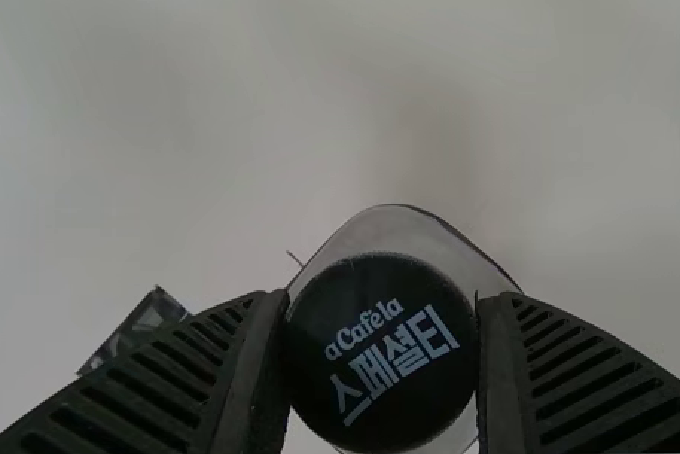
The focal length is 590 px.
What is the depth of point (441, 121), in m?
0.313
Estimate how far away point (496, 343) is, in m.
0.100
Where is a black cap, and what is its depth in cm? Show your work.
Pixel: (381, 334)
Edges: (380, 253), (380, 453)
Size in the image = 453 - 253 = 200 px
Physical size: about 3.7 cm
Depth = focal length * physical size / size in the image = 590 * 3.7 / 200 = 10.9 cm
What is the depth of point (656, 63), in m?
0.320
